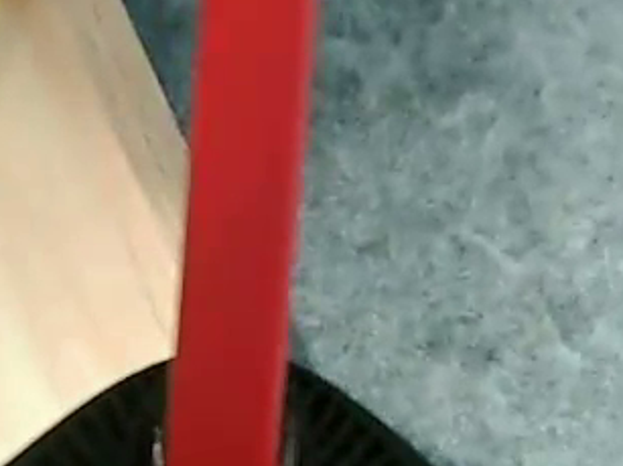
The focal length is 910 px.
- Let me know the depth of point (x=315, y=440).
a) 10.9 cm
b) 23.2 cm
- a
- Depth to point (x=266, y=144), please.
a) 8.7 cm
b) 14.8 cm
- a
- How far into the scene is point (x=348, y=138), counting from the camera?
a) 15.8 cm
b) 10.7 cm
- a
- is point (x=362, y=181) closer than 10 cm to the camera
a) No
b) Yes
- a
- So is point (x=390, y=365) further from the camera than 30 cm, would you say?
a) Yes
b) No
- b
